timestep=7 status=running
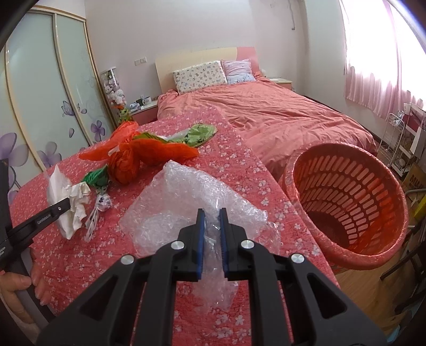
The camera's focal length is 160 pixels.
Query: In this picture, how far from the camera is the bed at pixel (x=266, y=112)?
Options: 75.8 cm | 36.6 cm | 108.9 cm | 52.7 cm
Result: 108.9 cm
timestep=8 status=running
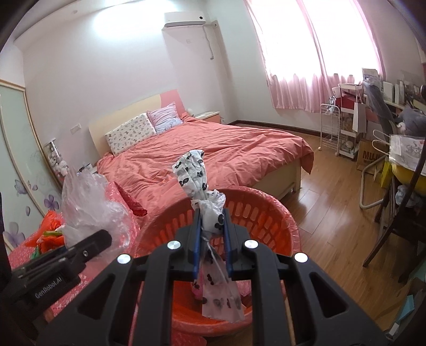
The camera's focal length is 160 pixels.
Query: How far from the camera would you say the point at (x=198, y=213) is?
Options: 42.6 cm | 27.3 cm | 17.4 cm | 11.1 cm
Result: 11.1 cm
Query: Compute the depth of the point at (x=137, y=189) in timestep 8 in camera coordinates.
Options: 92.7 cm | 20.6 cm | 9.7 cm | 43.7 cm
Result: 92.7 cm
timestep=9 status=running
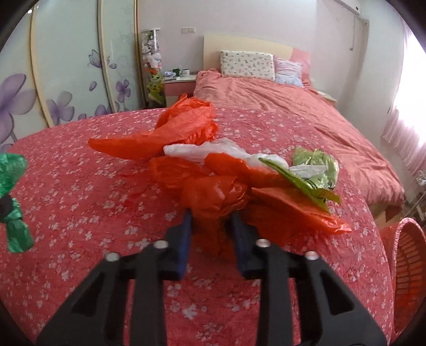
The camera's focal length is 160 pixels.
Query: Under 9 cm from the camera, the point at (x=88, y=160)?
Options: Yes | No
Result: No
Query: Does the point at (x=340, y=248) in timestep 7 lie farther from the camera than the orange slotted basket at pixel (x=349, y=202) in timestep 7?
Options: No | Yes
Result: No
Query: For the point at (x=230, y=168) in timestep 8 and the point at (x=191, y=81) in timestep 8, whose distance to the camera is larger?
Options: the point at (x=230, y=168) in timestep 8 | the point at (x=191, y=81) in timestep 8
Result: the point at (x=191, y=81) in timestep 8
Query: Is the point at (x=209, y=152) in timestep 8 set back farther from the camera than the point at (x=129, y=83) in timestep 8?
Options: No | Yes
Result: No
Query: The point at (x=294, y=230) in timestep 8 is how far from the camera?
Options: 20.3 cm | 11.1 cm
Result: 20.3 cm
